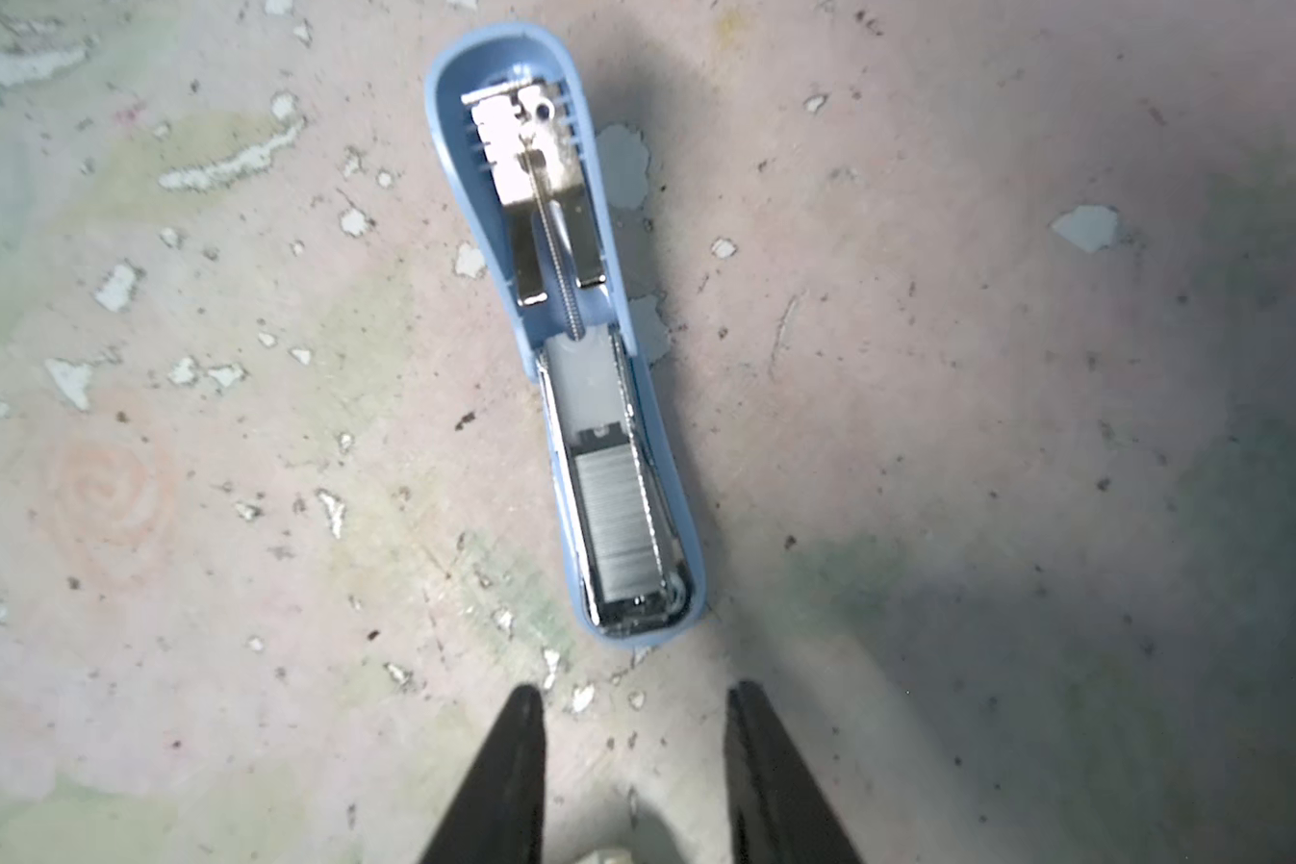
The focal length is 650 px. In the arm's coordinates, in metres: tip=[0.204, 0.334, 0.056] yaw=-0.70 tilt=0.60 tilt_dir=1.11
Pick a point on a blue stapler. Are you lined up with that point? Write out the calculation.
Blue stapler: at (503, 92)
Spot straight below the gripper: (647, 638)
Gap right in the picture ≈ -0.020 m
Gap up in the picture ≈ 0.092 m
Picture right, in the arm's axes = (cos(yaw), sin(yaw)) = (cos(-0.70), sin(-0.70)) = (0.765, -0.644)
Picture up, in the arm's axes = (-sin(yaw), cos(yaw)) = (0.644, 0.765)
Move = gap right × picture right + gap up × picture up = -0.020 × (0.765, -0.644) + 0.092 × (0.644, 0.765) = (0.044, 0.083) m
New position = tip + move = (0.204, 0.334) + (0.044, 0.083) = (0.248, 0.417) m
Distance to move = √(0.044² + 0.083²) = 0.094 m
Lined up (within 0.02 m)? 0.094 ≥ 0.02, so no
